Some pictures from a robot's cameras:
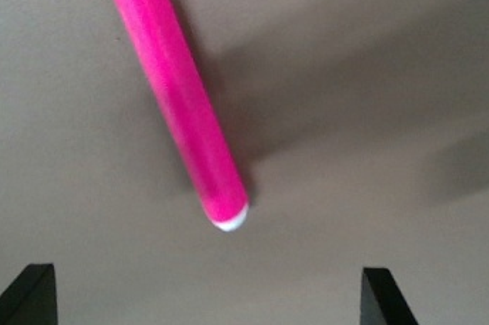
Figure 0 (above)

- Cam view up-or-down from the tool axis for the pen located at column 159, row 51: Up
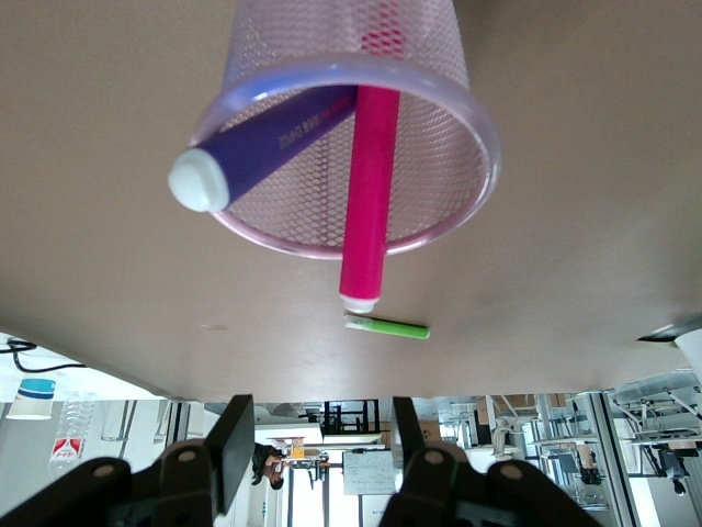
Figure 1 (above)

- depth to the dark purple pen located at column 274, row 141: 0.11 m
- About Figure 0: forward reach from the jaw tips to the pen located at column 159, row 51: 0.01 m
